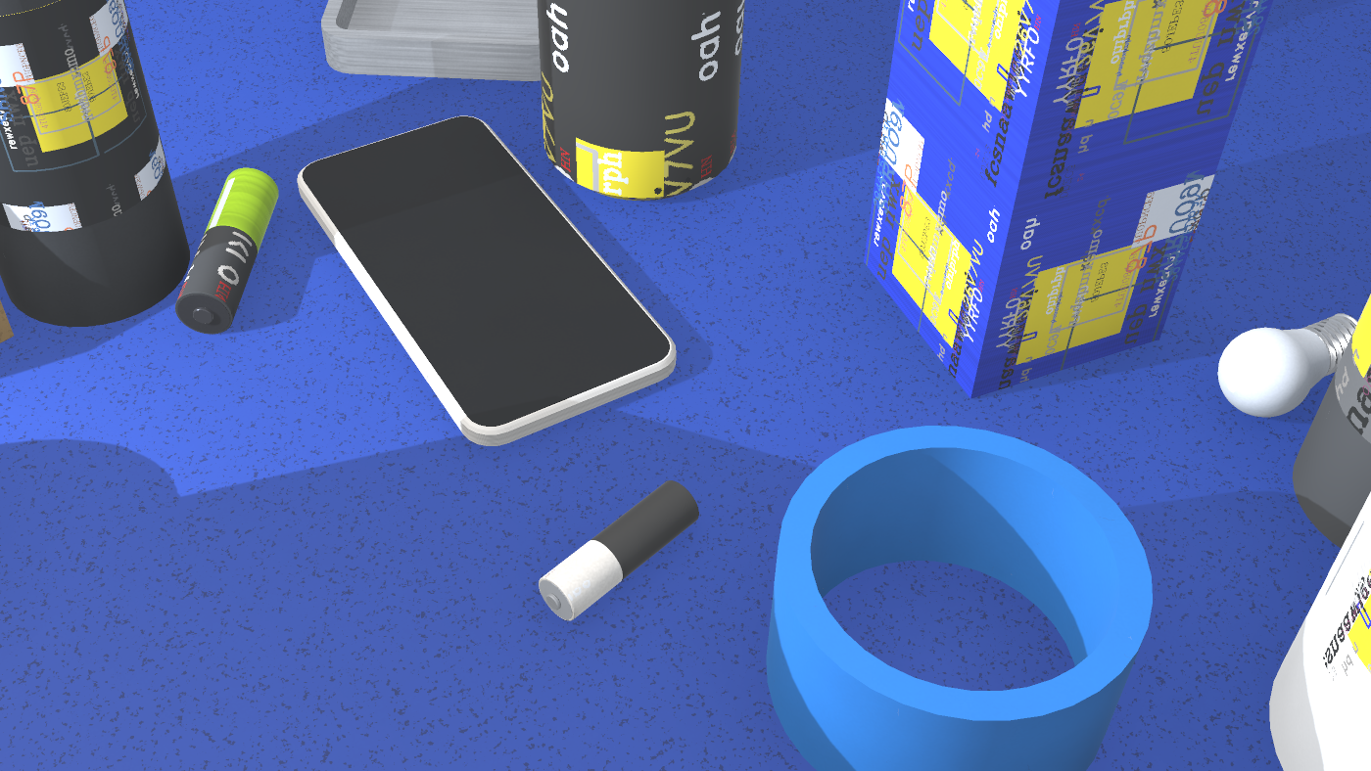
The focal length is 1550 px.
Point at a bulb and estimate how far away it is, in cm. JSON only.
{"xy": [1281, 364], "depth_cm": 46.8}
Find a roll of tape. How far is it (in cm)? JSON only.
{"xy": [987, 530], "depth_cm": 42.9}
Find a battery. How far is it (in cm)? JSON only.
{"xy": [227, 251], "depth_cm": 50.4}
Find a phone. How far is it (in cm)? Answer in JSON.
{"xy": [485, 280], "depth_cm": 51.2}
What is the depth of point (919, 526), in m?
0.433
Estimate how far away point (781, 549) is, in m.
0.384
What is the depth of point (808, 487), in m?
0.399
